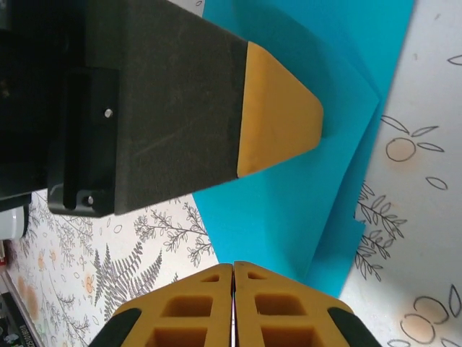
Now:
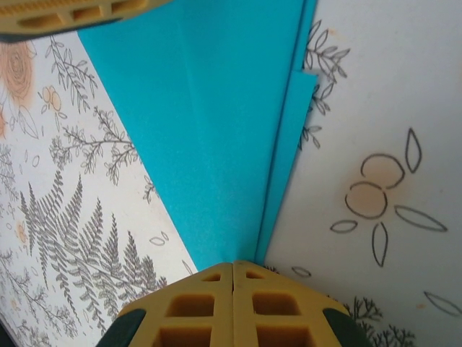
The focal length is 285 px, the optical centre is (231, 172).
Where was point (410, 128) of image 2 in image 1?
[452, 284]
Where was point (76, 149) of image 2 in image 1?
[161, 229]
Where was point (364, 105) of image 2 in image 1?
[417, 260]
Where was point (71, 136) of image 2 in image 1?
[158, 219]
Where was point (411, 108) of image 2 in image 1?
[452, 271]
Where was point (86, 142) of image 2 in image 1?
[172, 226]
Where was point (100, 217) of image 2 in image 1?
hidden
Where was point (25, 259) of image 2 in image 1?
[88, 307]
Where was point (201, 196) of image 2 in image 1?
hidden
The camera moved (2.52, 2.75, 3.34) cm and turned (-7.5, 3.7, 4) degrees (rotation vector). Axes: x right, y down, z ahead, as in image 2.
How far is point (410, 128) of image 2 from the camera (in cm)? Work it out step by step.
Same point in image 1: (452, 284)
Lens distortion: small
With the camera's turn undone = (452, 284) rotated by (7.5, -3.7, -4) degrees = (422, 225)
Shift in y = 225 − 128 = 97 px
Pixels from centre = 225 − 172 = 53 px
Depth = (focal length × move down − pixels from centre × move ahead) / shift = (285 × 2.75 − 53 × 3.34) / 97 = (783.75 − 177.02) / 97 = 606.73 / 97 = 6.3 cm
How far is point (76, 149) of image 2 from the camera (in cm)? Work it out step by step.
Same point in image 1: (161, 229)
Lens distortion: small
With the camera's turn undone = (161, 229) rotated by (7.5, -3.7, -4) degrees = (146, 197)
Shift in x = 146 − 76 = 70 px
Pixels from centre = 146 − 231 = -85 px
Depth = (focal length × move right − pixels from centre × move ahead) / shift = (285 × 2.52 − (-85) × 3.34) / 70 = (718.2 − (-283.9)) / 70 = 1002.1 / 70 = 14.3 cm
